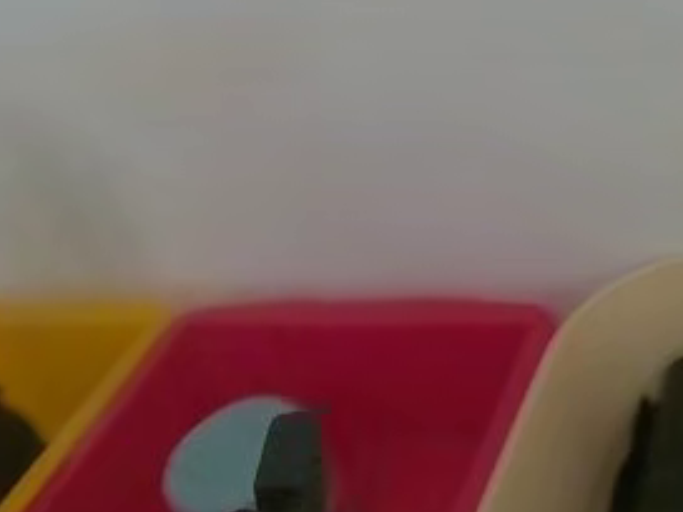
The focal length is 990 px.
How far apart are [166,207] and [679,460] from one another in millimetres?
254

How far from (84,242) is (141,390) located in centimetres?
9.4

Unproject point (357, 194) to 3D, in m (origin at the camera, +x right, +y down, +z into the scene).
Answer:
(0.007, -0.025, 0.403)

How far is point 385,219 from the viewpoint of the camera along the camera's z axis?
40.6cm

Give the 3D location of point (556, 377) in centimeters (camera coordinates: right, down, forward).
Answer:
(7.1, 4.0, 32.2)

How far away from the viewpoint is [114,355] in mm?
478

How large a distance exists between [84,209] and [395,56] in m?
0.193

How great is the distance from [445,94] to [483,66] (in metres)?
0.021

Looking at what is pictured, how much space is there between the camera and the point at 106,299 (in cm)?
50.6

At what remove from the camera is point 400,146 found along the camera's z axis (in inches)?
14.83

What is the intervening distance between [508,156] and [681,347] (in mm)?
95

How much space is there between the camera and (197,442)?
0.362 metres

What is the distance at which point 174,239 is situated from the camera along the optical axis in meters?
0.469

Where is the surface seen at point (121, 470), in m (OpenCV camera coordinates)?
(-0.088, 0.087, 0.421)

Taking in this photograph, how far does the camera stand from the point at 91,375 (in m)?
0.489

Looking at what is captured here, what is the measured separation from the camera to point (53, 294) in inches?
20.83

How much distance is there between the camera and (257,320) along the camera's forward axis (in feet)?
1.432

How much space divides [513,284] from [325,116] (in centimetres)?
10.1
